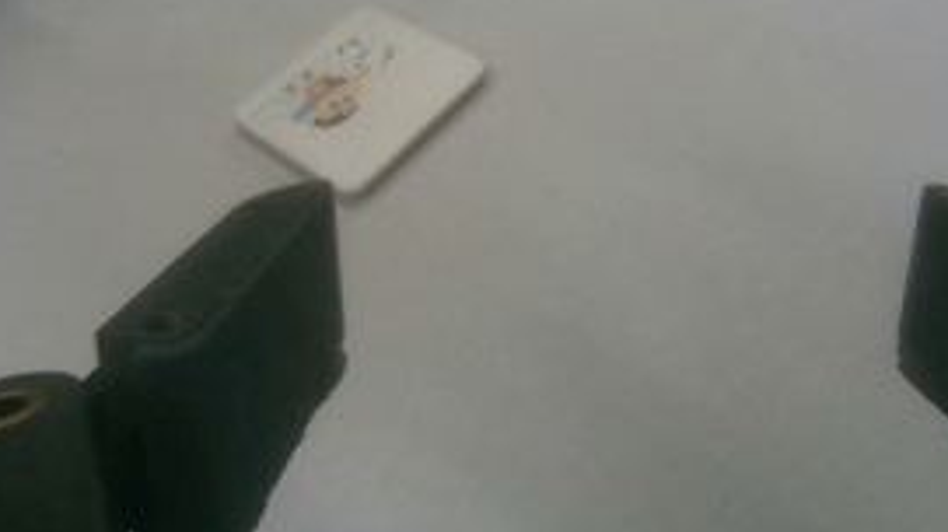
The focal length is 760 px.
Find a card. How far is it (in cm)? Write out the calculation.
Location: (358, 99)
Endpoints: (287, 163), (427, 31)
Span in the image = sqrt((427 - 287)**2 + (163 - 31)**2) = 192 px
Actual span ~ 6.0 cm
Depth = focal length * actual span / span in the image = 760 * 6.0 / 192 = 23.8 cm
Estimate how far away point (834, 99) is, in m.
0.207
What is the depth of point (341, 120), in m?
0.224
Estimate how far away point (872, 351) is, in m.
0.164
